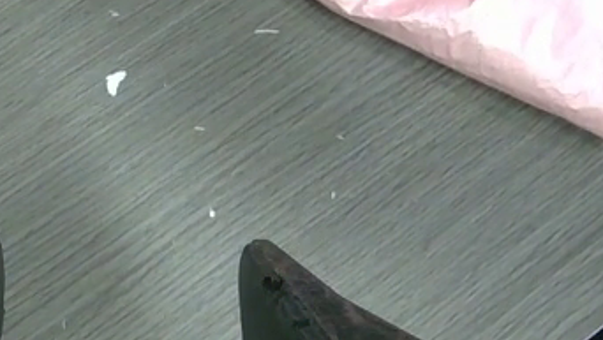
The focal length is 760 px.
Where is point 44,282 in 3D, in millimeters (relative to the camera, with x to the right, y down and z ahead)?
(-94, 42, 269)

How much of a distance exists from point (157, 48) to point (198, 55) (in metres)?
0.016

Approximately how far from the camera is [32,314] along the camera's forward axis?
0.267m

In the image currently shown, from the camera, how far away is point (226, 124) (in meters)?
0.299

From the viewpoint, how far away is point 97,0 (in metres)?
0.288

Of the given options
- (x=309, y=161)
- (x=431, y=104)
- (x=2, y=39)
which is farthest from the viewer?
(x=431, y=104)

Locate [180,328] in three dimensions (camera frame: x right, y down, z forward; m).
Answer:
(-0.046, 0.060, 0.284)

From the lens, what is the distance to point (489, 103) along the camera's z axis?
337 millimetres

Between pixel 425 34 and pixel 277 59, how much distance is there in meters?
0.056

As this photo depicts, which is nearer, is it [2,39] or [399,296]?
[2,39]

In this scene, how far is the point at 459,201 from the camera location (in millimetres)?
328

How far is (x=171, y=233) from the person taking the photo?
28.7cm

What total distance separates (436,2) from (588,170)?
4.02 inches

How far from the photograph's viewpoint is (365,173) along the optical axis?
31.6 cm

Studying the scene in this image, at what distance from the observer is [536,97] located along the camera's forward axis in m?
0.312

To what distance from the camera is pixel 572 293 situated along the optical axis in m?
0.339

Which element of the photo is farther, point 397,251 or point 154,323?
point 397,251

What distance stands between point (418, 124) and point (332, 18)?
0.055 metres

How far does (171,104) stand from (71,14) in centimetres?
5.3

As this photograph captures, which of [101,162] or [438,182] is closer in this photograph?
[101,162]

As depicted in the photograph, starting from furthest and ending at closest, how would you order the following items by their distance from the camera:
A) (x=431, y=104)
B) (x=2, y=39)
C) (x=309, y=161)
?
(x=431, y=104) > (x=309, y=161) > (x=2, y=39)

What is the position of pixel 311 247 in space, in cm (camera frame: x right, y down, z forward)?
(0.2, 3.0, 30.5)

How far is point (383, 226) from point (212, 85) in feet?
0.288
